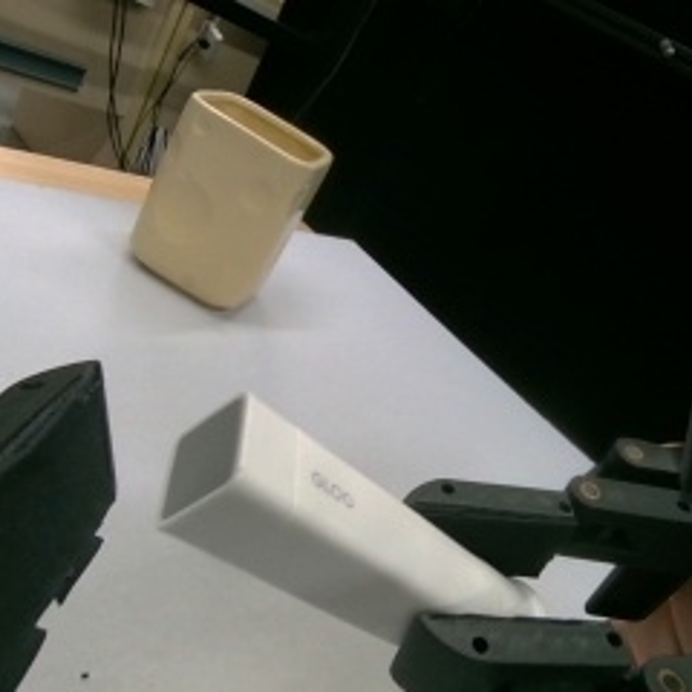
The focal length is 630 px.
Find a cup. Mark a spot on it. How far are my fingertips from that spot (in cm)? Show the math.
Where the fingertips would meet: at (385, 387), depth ≈ 11.4 cm
Cup: at (243, 165), depth ≈ 34.7 cm
Ahead = object depth - fingertip depth = 34.7 - 11.4 = 23.3 cm
Right of the fingertips ≈ -5.9 cm
Down from the fingertips ≈ -10.8 cm
Straight-line distance = √(ahead² + right² + down²) = √(23.3² + (-5.9)² + (-10.8)²) = 26.4 cm
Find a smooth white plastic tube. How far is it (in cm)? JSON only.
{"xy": [269, 503], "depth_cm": 9.3}
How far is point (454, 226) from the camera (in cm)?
132.7
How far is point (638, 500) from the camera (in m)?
0.15
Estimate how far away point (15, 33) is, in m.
1.29
